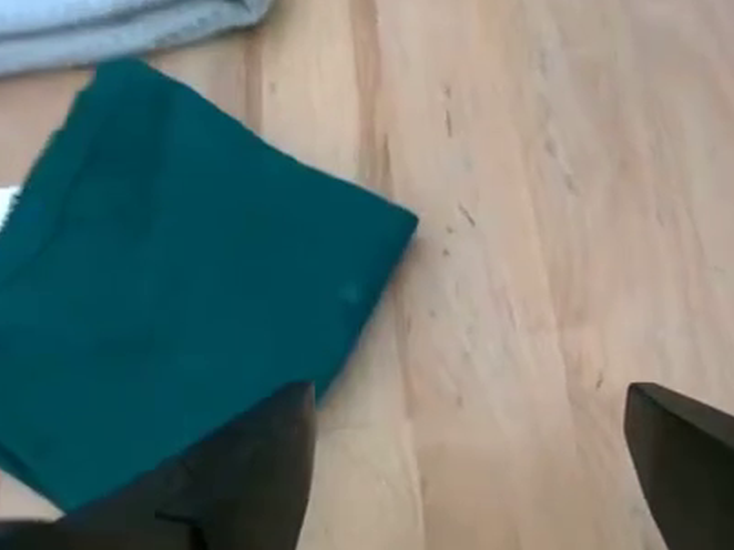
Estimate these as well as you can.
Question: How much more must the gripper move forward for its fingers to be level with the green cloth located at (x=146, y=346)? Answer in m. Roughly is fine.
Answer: 0.06 metres

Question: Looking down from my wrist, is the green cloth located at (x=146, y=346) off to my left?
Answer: yep

